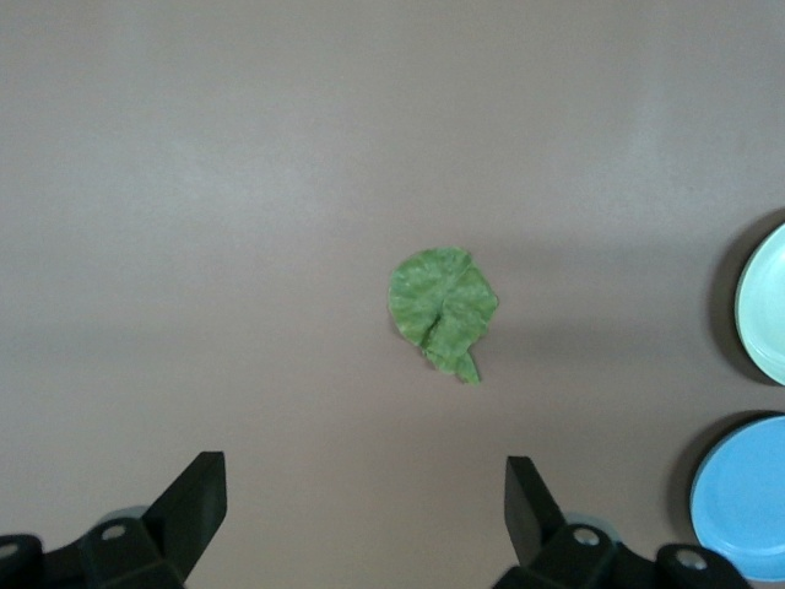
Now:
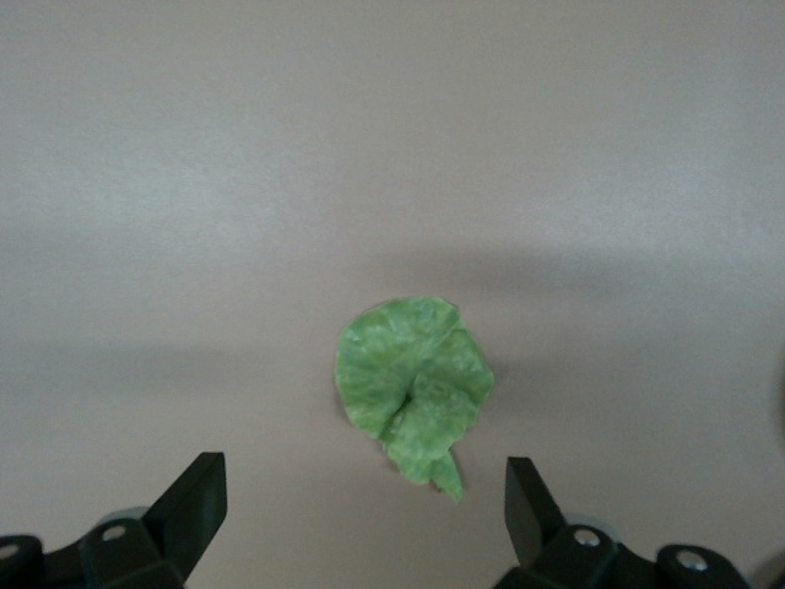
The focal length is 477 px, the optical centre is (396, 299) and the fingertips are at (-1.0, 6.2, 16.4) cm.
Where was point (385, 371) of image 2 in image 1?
[422, 299]
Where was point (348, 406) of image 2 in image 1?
[398, 323]
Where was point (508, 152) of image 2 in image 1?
[501, 145]
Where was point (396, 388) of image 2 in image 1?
[431, 310]
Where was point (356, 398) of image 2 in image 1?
[403, 317]
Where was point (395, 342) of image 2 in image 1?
[428, 278]
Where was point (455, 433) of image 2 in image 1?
[472, 338]
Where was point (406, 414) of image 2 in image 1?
[438, 327]
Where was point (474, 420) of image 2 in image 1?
[484, 330]
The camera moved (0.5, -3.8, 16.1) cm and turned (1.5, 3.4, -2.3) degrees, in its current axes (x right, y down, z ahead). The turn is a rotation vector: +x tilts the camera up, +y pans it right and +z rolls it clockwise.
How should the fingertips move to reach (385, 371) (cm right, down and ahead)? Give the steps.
In image 1: (422, 299)
Lens distortion: small
Without the rotation = (422, 299) rotated by (-1.5, -3.4, 2.3) degrees = (393, 312)
Disparity in y = 312 - 371 = -59 px
Pixels from centre = 312 - 299 = 13 px
Depth = (focal length · move down - pixels from centre · move ahead) / disparity = (477 · (-3.8) - 13 · 16.1) / (-59) = (-1812.6 - 209.3) / (-59) = -2021.9 / (-59) = 34.3 cm
Right of the camera = (x - centre x) · depth / focal length = (385 - 396) · 34.3 / 477 = -0.8 cm
Down from the camera = (y - centre y) · depth / focal length = (371 - 299) · 34.3 / 477 = 5.2 cm
From the fingertips = (right, down, depth) - fingertips = (-0.8, 5.2, 34.3) - (-1.0, 6.2, 16.4) = (0.2, -1.0, 17.9) cm
Is that point where the fingertips would close? no
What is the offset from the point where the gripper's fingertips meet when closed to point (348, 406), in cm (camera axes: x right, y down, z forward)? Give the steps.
In image 1: (398, 323)
Lens distortion: small
Without the rotation = (398, 323) rotated by (-1.5, -3.4, 2.3) degrees = (368, 335)
Disparity in y = 335 - 406 = -71 px
Pixels from centre = 335 - 299 = 36 px
Depth = (focal length · move down - pixels from centre · move ahead) / disparity = (477 · (-3.8) - 36 · 16.1) / (-71) = (-1812.6 - 579.6) / (-71) = -2392.2 / (-71) = 33.7 cm
Right of the camera = (x - centre x) · depth / focal length = (348 - 396) · 33.7 / 477 = -3.4 cm
Down from the camera = (y - centre y) · depth / focal length = (406 - 299) · 33.7 / 477 = 7.6 cm
From the fingertips = (right, down, depth) - fingertips = (-3.4, 7.6, 33.7) - (-1.0, 6.2, 16.4) = (-2.4, 1.4, 17.3) cm
Is that point where the fingertips would close? no
